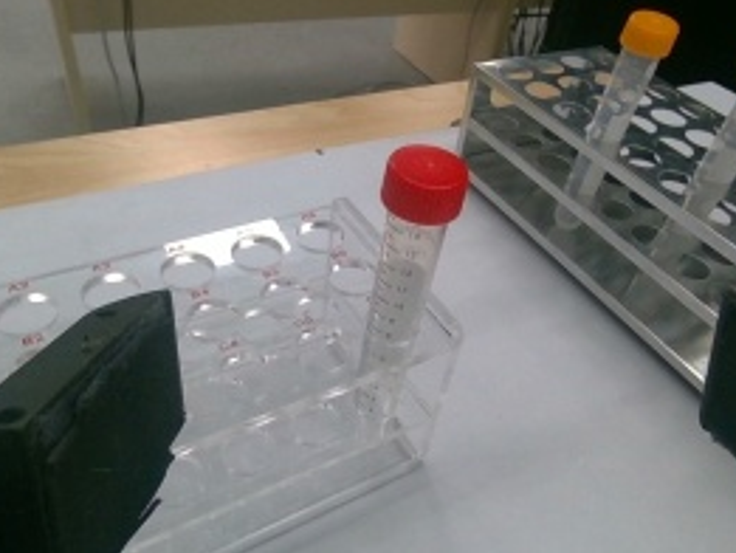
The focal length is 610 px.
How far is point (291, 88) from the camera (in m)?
2.014
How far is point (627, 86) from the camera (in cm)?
26.9
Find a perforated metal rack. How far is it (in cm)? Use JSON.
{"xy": [534, 94], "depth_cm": 32.0}
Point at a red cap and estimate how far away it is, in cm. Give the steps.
Pixel: (424, 181)
Endpoints: (384, 176), (464, 194)
Size in the image = sqrt((464 - 384)^2 + (194 - 176)^2) = 82 px
Real size ≈ 2.0 cm
Depth = focal length * real size / size in the image = 610 * 2.0 / 82 = 14.9 cm
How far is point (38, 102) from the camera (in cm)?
177.0
